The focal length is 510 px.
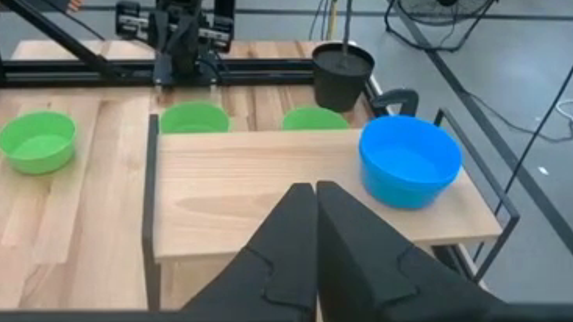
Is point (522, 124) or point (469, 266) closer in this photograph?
point (469, 266)

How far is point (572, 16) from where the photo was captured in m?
3.441

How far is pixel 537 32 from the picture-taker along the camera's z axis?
322.9cm

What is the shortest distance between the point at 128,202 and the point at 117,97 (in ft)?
0.898

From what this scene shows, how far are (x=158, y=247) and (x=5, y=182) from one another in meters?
0.382

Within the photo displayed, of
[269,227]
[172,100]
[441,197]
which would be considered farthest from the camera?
[172,100]

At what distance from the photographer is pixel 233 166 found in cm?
63.8

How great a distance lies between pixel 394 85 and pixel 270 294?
2.624m

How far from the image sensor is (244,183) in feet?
2.021

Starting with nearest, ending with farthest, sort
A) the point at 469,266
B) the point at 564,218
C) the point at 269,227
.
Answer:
the point at 269,227, the point at 469,266, the point at 564,218

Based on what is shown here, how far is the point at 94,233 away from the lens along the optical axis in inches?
27.94

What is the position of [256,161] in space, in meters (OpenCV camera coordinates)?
(-0.039, 0.000, 0.648)

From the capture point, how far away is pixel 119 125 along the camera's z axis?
34.83 inches

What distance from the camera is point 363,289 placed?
0.071 meters

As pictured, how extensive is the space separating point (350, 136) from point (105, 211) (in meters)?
0.372

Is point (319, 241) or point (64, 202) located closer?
point (319, 241)

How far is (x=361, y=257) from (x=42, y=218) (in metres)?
0.743

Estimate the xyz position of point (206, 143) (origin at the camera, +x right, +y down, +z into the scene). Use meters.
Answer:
(-0.105, -0.024, 0.664)

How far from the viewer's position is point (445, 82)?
8.756 feet

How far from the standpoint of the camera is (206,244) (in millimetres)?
539

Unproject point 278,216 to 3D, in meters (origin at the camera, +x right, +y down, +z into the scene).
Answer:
(-0.001, 0.009, 0.086)

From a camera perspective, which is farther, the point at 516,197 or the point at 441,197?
the point at 516,197

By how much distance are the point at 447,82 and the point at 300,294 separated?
277.5cm
